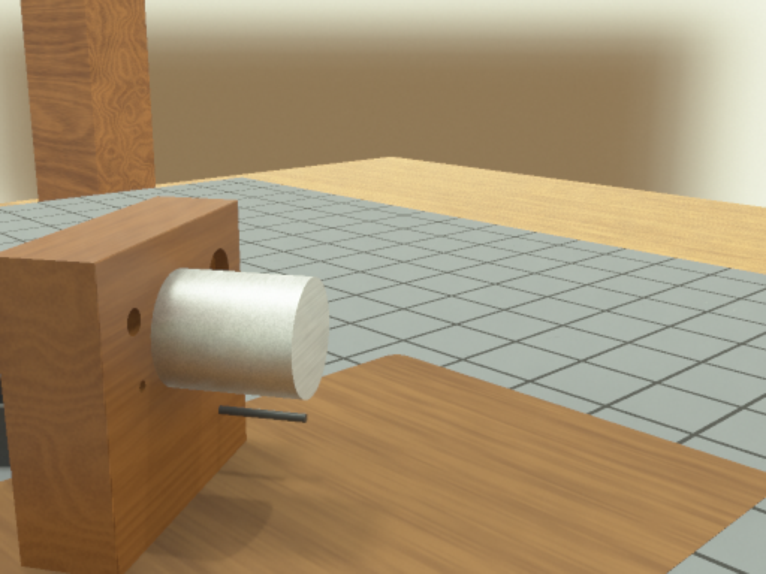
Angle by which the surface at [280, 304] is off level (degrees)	41 degrees
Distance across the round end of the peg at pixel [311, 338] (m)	0.051m
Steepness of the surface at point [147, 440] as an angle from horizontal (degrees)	90 degrees
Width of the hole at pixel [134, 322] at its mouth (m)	0.011m
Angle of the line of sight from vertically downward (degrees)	75 degrees
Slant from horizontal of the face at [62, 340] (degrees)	90 degrees
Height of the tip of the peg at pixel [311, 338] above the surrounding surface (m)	0.060m
